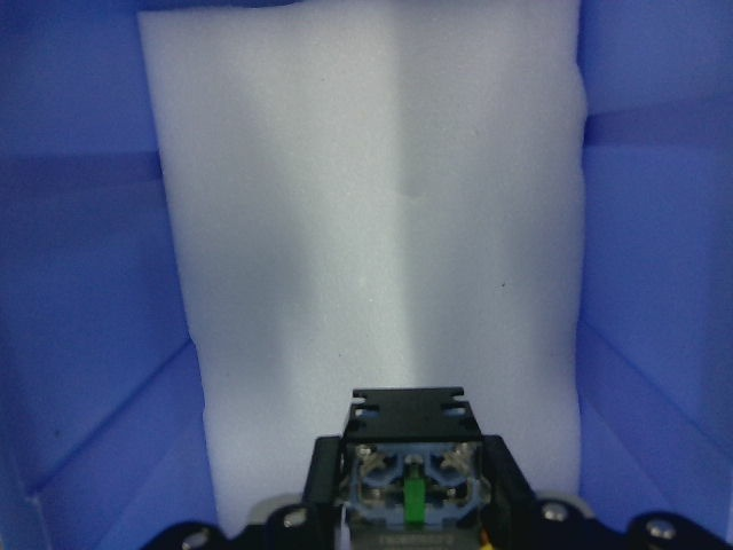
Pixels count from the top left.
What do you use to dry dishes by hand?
A dish towel

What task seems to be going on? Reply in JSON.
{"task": "moving a small black part into or out of a blue bin"}

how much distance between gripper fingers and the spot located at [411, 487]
2.5cm.

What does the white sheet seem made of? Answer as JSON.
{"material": "foam"}

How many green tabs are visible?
Just one

